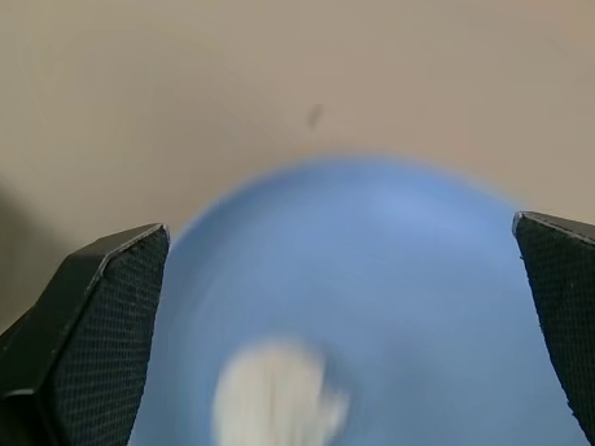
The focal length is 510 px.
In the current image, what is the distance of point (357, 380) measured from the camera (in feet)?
0.59

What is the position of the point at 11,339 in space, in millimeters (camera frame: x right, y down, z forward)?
(-35, 14, 63)

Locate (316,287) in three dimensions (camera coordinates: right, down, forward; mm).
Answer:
(8, 25, 203)

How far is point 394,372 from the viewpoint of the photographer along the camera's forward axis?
0.18 metres

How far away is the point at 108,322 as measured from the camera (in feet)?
0.24

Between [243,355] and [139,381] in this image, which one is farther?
[243,355]

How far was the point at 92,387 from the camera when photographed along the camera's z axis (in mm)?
67

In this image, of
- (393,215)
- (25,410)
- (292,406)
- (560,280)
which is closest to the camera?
(25,410)

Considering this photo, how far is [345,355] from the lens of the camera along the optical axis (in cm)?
18.6

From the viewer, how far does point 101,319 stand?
0.07m

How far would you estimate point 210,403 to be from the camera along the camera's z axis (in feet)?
0.54

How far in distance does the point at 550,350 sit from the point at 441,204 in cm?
15.0

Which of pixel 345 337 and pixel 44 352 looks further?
pixel 345 337

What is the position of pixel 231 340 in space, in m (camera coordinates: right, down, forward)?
(-0.023, 0.041, 0.181)

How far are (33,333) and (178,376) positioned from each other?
0.359ft

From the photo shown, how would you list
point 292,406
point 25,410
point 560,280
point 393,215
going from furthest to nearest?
point 393,215 → point 292,406 → point 560,280 → point 25,410

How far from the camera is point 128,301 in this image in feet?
0.27

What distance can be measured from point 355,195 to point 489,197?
0.198 ft

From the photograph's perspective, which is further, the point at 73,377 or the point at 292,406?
the point at 292,406

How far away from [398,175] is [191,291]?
10.9 cm

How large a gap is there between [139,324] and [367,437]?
110 mm

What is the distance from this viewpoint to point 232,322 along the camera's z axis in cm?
18.5

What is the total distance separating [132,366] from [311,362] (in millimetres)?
108
